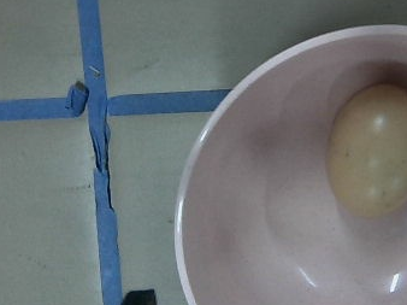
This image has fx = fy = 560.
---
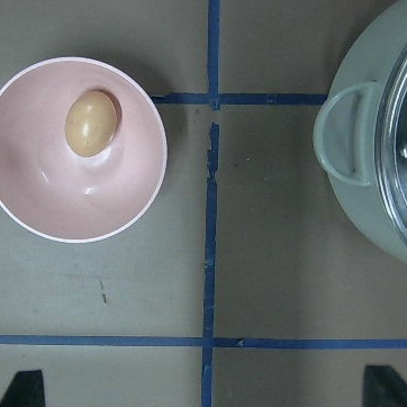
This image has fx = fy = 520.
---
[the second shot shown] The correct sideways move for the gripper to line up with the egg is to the left.
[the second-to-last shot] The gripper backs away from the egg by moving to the left.
